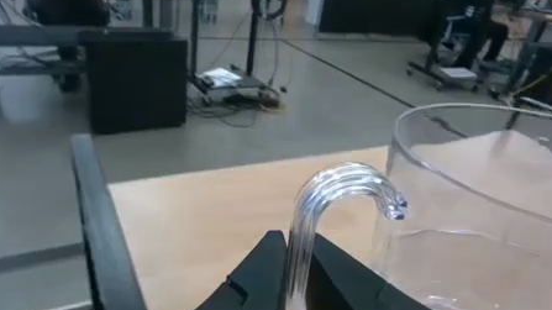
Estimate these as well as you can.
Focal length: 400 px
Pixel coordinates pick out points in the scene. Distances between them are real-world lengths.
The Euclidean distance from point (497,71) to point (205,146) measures three hundred six centimetres.
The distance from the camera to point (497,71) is three hundred eighty-eight centimetres.
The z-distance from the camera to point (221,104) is two hundred sixty-two centimetres.
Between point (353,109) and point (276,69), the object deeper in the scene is point (276,69).
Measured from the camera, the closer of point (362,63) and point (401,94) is point (401,94).
